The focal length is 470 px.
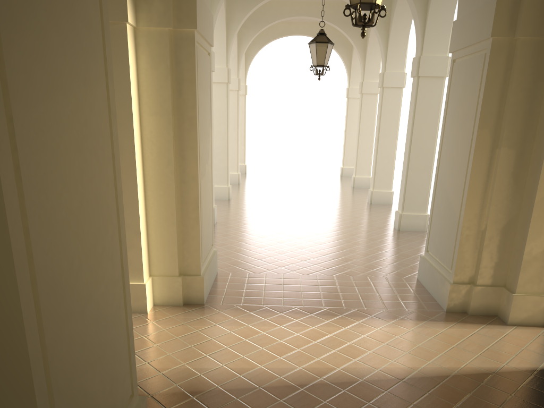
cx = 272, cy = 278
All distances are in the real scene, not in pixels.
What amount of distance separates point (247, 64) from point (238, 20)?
769 centimetres

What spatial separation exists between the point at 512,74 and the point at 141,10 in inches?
179

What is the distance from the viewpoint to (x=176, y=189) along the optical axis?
6.25 m

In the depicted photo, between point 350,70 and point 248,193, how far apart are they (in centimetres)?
880

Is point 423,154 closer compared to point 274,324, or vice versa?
point 274,324

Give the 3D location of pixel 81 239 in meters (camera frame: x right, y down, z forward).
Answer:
(-1.04, -0.21, 2.55)

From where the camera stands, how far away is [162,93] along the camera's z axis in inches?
228

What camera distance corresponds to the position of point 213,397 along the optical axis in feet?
14.9

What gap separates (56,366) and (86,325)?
0.39 meters

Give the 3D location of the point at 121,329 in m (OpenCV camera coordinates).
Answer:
(-1.06, 0.36, 3.27)

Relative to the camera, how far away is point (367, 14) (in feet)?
44.5

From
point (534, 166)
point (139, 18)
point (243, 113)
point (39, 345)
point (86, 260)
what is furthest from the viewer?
point (243, 113)

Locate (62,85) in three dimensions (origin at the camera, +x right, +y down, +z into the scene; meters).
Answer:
(-1.02, -0.94, 2.27)

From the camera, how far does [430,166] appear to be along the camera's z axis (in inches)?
440

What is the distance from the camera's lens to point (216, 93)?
46.9 feet

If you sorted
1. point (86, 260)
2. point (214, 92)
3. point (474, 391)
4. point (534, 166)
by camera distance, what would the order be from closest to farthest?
1. point (86, 260)
2. point (474, 391)
3. point (534, 166)
4. point (214, 92)

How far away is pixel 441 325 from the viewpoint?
6.28 m

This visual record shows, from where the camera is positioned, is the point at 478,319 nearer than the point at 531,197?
No

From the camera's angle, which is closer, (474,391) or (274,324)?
(474,391)

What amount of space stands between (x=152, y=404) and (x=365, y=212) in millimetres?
10755

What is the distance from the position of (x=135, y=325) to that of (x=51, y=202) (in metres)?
4.00

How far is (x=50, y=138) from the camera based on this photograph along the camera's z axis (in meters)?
2.17

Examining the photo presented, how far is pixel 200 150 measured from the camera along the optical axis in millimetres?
6278
